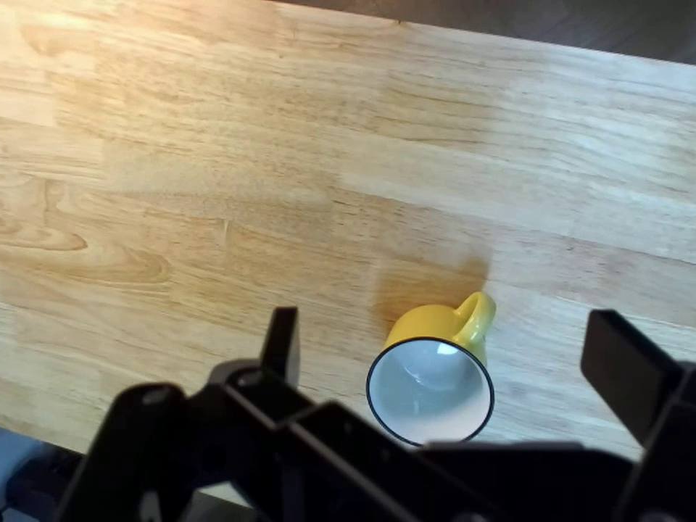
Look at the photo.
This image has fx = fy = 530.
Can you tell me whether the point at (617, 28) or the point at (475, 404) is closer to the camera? point at (475, 404)
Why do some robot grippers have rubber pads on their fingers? Rubber adds friction, so the gripper can hold things without them slipping.
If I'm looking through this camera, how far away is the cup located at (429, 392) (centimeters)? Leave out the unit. 47.1
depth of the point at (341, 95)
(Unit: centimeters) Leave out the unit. 43.8
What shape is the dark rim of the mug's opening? Round, like a circle
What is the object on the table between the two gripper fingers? A yellow mug
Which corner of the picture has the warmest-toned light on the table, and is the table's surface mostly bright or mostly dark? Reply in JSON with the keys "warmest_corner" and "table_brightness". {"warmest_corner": "top left", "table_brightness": "bright"}
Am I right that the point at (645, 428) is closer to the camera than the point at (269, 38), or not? yes
